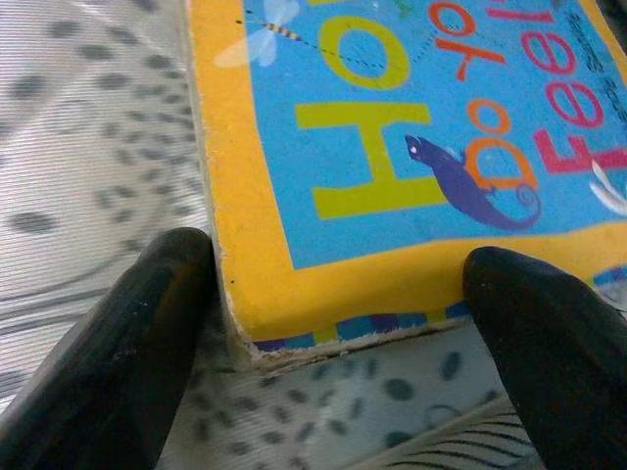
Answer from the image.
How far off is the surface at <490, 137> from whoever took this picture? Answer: That's 11.9 centimetres.
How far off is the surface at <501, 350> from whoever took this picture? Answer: That's 8.4 centimetres.
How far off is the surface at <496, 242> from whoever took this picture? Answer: That's 10.5 centimetres.
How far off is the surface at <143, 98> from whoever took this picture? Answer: That's 11.3 centimetres.
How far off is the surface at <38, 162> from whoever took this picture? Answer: That's 10.0 centimetres.
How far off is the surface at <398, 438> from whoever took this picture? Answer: That's 10.4 centimetres.
